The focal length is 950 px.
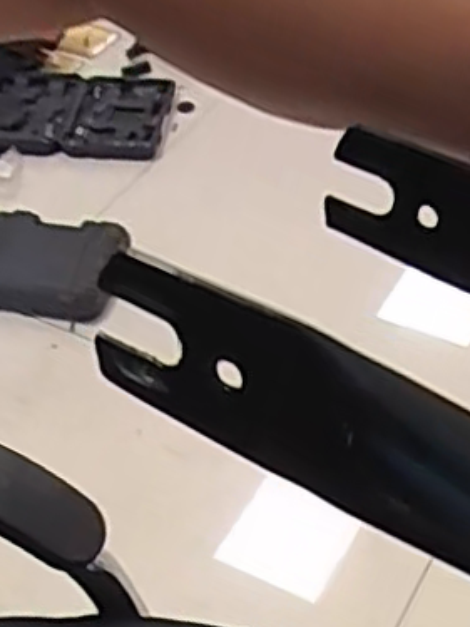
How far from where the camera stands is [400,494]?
6.31 inches

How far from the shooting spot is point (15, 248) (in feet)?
5.129

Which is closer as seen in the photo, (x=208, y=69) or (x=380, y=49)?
(x=380, y=49)

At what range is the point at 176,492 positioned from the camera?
130.6cm

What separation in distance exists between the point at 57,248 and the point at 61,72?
0.557 metres

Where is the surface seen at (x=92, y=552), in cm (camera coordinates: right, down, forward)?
(-7.9, 13.2, 51.4)

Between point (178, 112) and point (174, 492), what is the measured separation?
86.8 cm

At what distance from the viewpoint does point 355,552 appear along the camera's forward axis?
1.206 m

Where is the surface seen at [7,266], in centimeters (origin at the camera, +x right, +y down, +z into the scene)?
(-35.8, -7.0, 154.0)

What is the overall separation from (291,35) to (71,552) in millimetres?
325

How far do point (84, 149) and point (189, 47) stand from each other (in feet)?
5.095

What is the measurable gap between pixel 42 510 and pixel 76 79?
1.554m

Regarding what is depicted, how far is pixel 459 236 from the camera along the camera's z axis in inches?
9.80

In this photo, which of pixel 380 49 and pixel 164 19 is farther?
pixel 164 19

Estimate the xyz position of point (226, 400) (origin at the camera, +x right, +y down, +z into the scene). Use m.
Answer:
(-0.002, 0.017, 0.179)

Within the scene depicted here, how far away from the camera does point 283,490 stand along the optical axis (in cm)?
127.1

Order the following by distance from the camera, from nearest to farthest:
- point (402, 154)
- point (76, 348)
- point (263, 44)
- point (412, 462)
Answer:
point (412, 462) → point (402, 154) → point (263, 44) → point (76, 348)

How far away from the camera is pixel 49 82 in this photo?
76.38 inches

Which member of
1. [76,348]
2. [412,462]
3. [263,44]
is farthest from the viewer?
[76,348]

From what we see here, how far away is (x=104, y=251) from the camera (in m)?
1.548

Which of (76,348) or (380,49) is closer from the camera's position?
(380,49)

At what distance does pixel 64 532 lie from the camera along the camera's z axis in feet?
1.657
